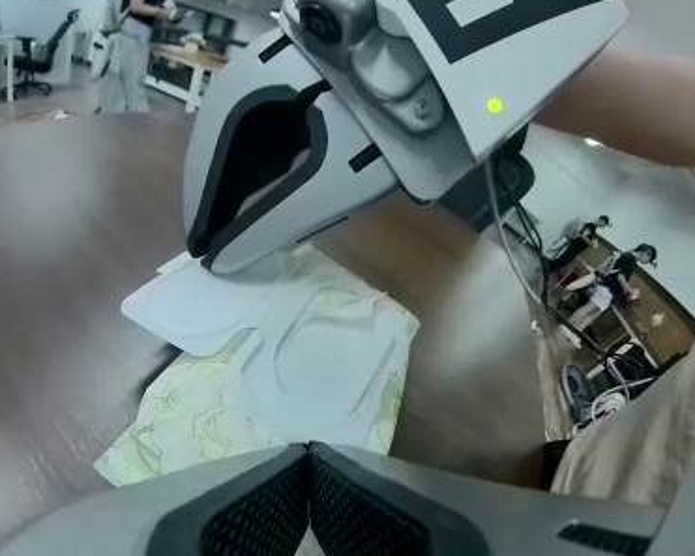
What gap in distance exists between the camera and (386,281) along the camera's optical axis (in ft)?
1.127

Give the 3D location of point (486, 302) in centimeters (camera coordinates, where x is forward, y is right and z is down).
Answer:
(45.7, 23.0, 3.7)

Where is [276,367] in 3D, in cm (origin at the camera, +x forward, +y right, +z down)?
(12.1, -3.2, 4.1)

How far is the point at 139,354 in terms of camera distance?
5.35 inches

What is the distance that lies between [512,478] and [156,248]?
1.220 feet

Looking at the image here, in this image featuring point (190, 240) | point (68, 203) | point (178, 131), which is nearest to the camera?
point (190, 240)

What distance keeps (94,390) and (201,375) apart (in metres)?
0.071

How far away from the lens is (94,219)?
0.621 ft

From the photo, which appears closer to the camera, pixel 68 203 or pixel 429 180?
pixel 429 180

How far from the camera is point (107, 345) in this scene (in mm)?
128

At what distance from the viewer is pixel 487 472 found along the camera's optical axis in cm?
20.0

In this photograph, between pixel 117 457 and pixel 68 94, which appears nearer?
pixel 117 457

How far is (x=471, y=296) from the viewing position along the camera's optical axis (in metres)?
0.441

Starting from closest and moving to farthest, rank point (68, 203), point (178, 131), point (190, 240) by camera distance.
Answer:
point (190, 240), point (68, 203), point (178, 131)

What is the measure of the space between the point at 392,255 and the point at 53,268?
38.3 centimetres

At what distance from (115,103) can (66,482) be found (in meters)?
3.125

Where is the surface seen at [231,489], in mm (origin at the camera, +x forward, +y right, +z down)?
(63, -31, 60)

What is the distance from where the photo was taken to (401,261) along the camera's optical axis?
1.341ft

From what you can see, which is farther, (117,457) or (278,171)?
(278,171)

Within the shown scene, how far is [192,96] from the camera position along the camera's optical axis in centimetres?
197.2

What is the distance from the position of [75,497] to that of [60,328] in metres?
0.100

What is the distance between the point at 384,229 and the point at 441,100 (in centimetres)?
38.0

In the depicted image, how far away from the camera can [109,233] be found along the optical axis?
0.188 meters
